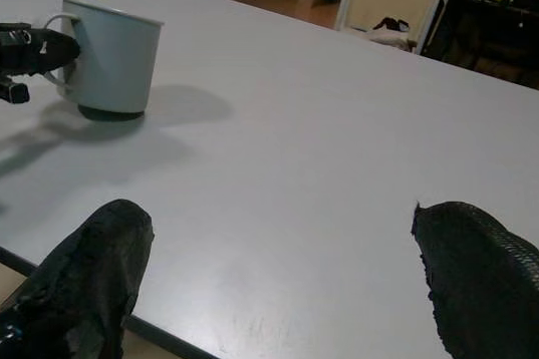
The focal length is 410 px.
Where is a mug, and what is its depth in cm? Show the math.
Position in the image: (109, 75)
Edges: (87, 106), (107, 7)
Size in the image = √((107 - 87)² + (106 - 7)²) = 101 px
Physical size ≈ 8.4 cm
Distance from the camera = focal length · physical size / size in the image = 410 · 8.4 / 101 = 34.1 cm
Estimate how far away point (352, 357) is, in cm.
22.5
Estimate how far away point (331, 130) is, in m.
0.429
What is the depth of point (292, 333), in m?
0.232
